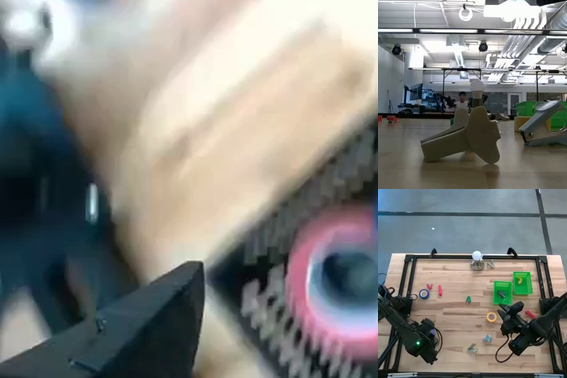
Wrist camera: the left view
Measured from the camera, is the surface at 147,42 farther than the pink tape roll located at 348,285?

yes

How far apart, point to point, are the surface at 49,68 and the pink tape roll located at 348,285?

Roughly 24 cm in a straight line.

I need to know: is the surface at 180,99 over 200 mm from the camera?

yes

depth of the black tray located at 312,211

Its depth is about 20 cm.

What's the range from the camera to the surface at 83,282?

30 cm.

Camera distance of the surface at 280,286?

Somewhere near 21 cm.

